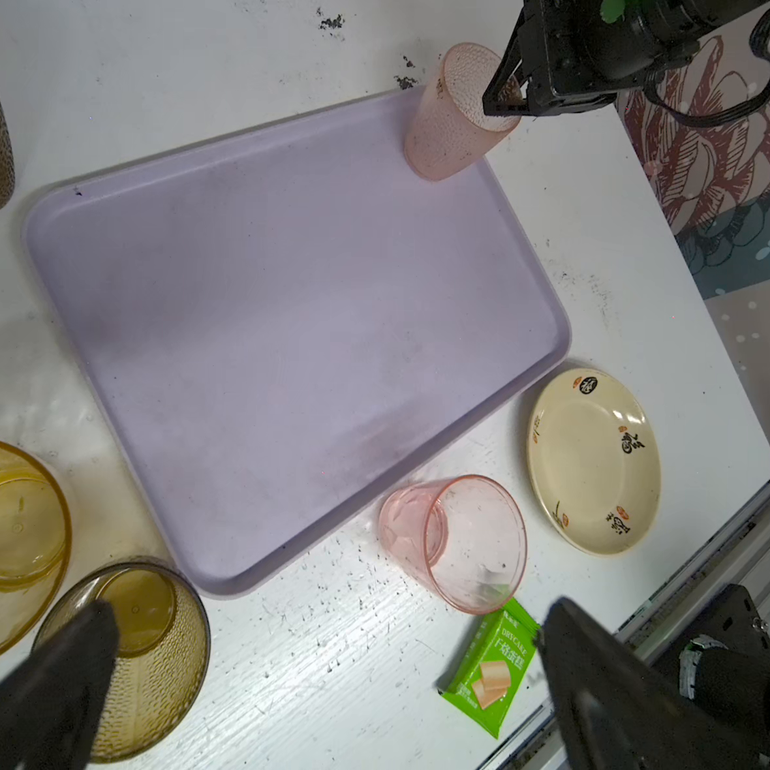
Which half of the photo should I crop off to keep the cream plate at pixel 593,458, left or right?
left
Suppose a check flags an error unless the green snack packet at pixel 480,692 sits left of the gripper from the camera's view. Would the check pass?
no
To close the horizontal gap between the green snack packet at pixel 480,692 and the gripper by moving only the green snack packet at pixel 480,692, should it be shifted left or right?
left
